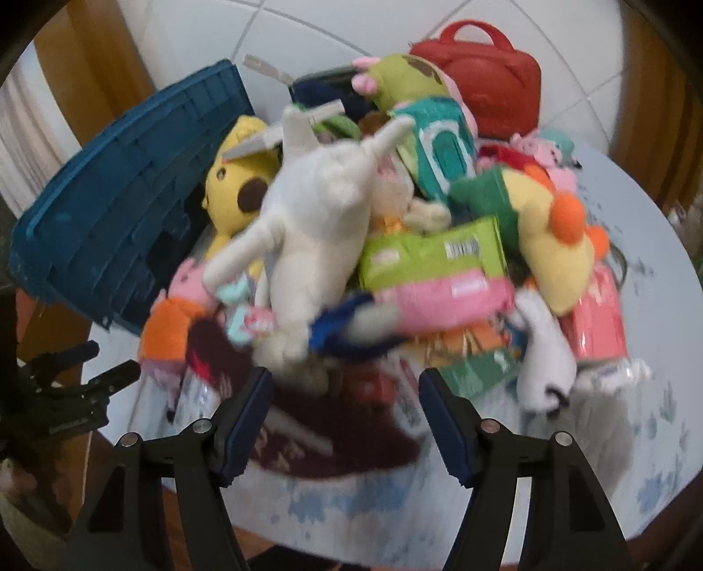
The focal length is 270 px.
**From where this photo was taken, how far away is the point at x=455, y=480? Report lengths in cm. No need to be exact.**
20 cm

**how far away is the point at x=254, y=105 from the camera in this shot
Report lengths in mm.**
634 mm

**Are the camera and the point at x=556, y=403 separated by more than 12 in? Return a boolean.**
false

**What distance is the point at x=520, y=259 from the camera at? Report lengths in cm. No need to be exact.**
24 cm

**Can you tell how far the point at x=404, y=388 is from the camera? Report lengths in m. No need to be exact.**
0.23 m

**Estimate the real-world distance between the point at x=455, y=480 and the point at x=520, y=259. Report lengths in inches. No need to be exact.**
9 in

